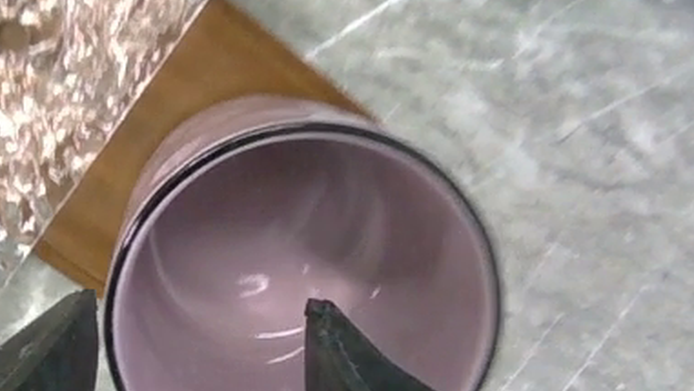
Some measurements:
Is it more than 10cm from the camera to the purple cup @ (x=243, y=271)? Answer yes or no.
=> Yes
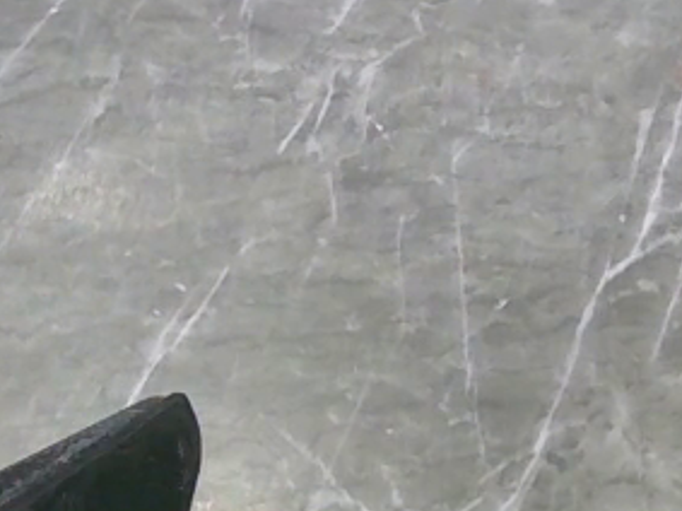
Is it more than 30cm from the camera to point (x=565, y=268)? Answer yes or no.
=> Yes
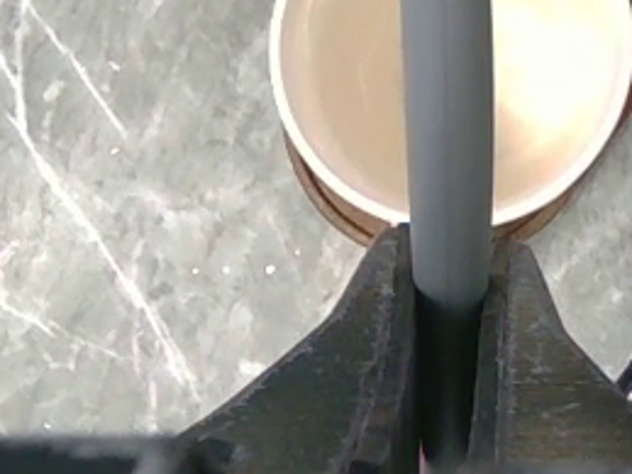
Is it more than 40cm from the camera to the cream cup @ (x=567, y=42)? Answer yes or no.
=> No
